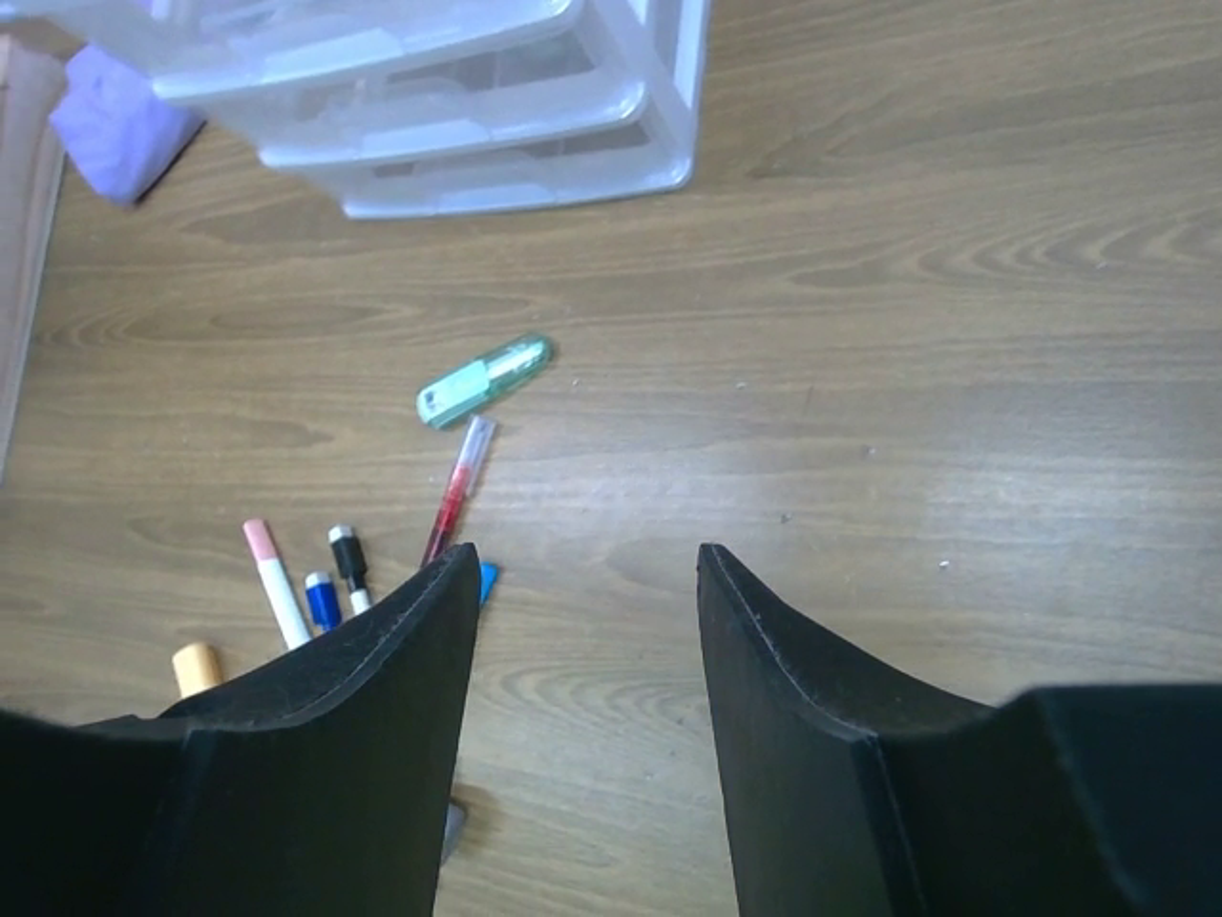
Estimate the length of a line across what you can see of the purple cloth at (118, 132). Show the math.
Physical size ~ 9.5 cm
Edges: (66, 96), (168, 167)
Size in the image = sqrt((168 - 66)**2 + (167 - 96)**2) = 124 px
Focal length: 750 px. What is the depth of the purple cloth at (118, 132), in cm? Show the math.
Distance = focal length * physical size / size in the image = 750 * 9.5 / 124 = 57.5 cm
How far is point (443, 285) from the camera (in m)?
0.449
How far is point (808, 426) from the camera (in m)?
0.352
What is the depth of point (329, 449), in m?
0.467
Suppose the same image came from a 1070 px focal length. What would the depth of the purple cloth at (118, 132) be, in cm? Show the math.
Distance = focal length * physical size / size in the image = 1070 * 9.5 / 124 = 82.0 cm
